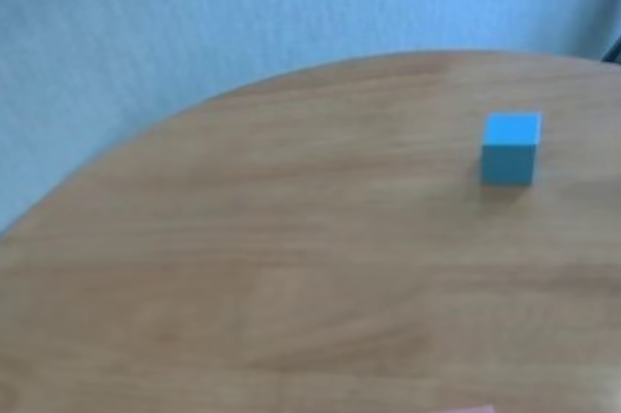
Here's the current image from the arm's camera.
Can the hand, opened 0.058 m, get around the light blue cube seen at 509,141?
yes
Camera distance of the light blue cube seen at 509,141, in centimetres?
33.3 cm
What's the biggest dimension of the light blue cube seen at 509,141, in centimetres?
4.2 cm
